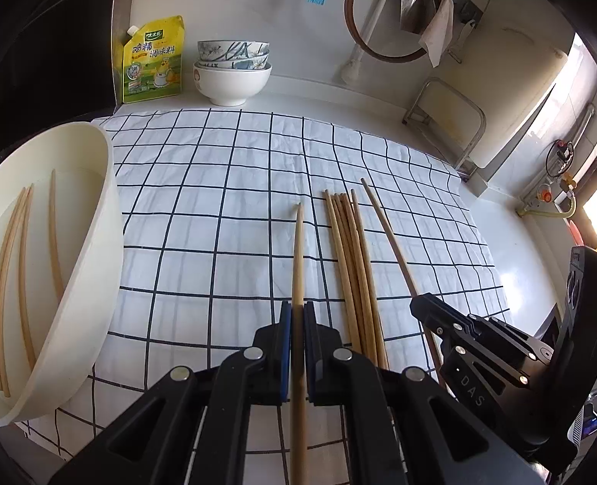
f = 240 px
The distance from the camera to point x=176, y=181 is 22 cm.
The z-distance from the camera to point x=438, y=228 is 28 cm.
The camera sees point x=269, y=310 at a depth of 17 cm.
The distance between the lens and point x=483, y=305 is 23 cm.
Point x=277, y=141 sits 30 cm from the camera.
